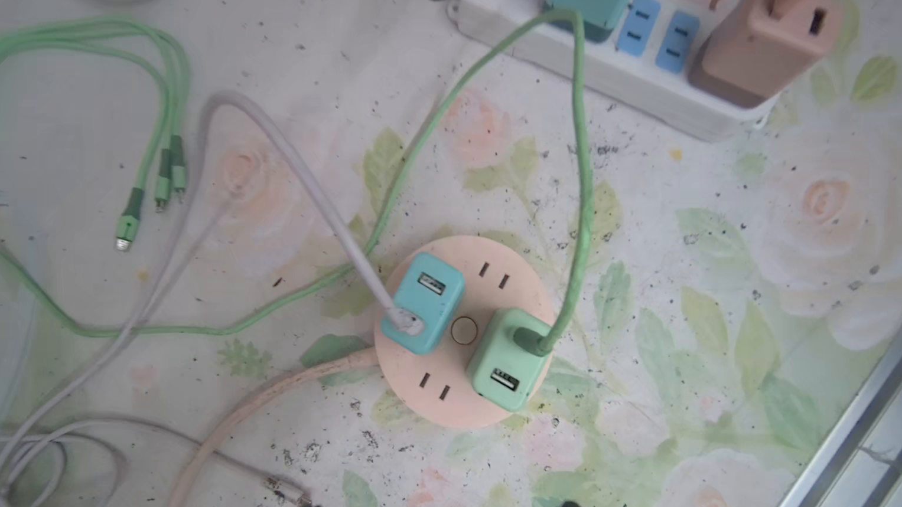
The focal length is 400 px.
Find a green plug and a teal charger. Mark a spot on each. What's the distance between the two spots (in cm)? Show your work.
Green plug: pixel (502, 370), depth ≈ 17.5 cm
Teal charger: pixel (431, 290), depth ≈ 17.8 cm
Offset in the image plane ≈ 4.6 cm
Depth offset = 17.8 - 17.5 = 0.3 cm
Straight-line distance = sqrt(offset in the image plane^2 + depth offset^2) = sqrt(4.6^2 + 0.3^2) = 4.6 cm
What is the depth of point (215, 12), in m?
0.265
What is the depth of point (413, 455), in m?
0.245
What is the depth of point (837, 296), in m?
0.246
